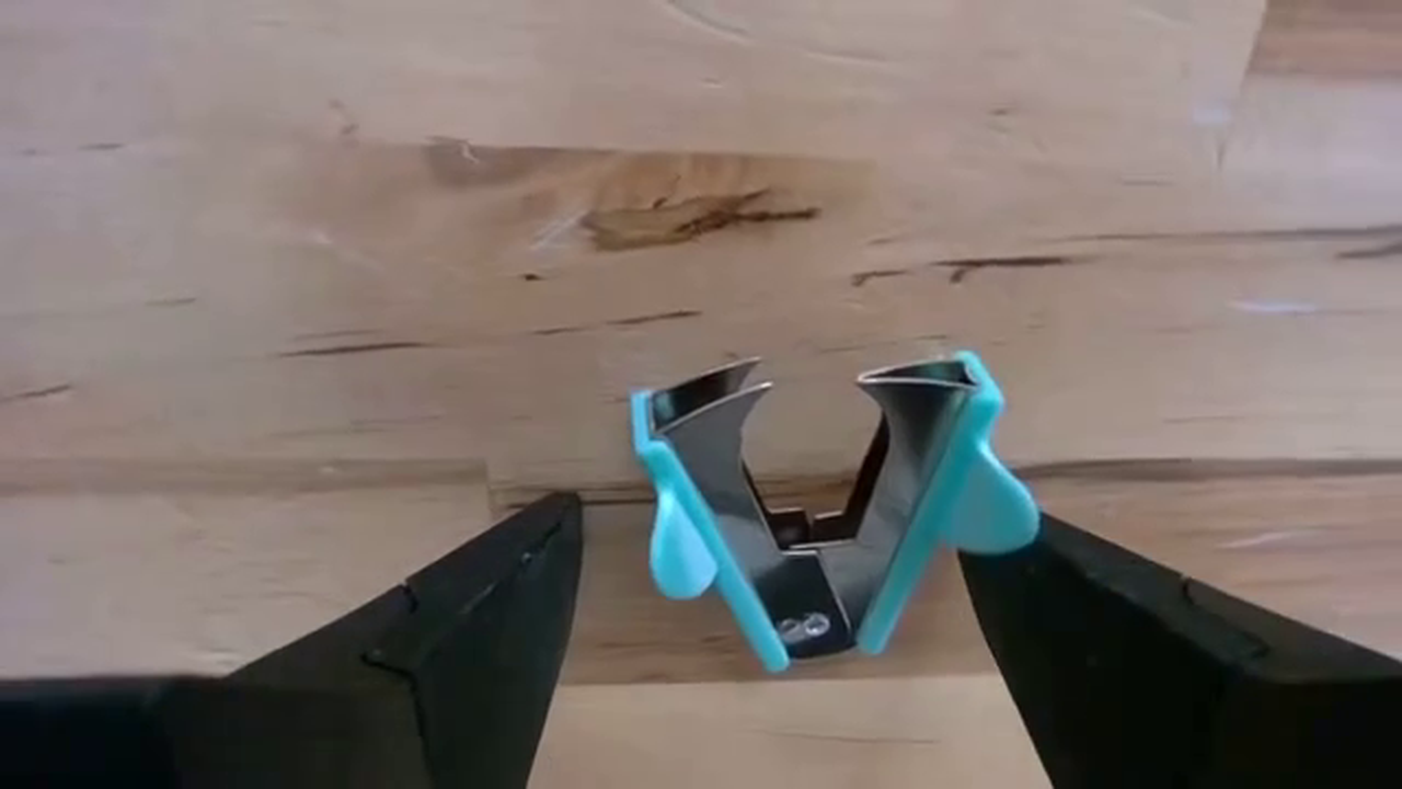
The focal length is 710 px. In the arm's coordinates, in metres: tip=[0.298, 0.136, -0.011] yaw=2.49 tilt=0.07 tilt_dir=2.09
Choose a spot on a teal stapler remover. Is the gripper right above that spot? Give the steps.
Teal stapler remover: at (822, 527)
Going straight down, the gripper lands at: (780, 514)
Gap right in the image ≈ 0.007 m
Gap up in the image ≈ -0.004 m
Image right, in the arm's axes = (cos(yaw), sin(yaw)) = (cos(2.49), sin(2.49)) = (-0.795, 0.606)
Image up, in the arm's axes = (-sin(yaw), cos(yaw)) = (-0.606, -0.795)
Move = gap right × image right + gap up × image up = 0.007 × (-0.795, 0.606) + (-0.004) × (-0.606, -0.795) = (-0.003, 0.007) m
Target = tip + move = (0.298, 0.136) + (-0.003, 0.007) = (0.295, 0.143) m
Distance to move = √((-0.003)² + 0.007²) = 0.008 m
Lined up (within 0.02 m)? 0.008 < 0.02, so yes
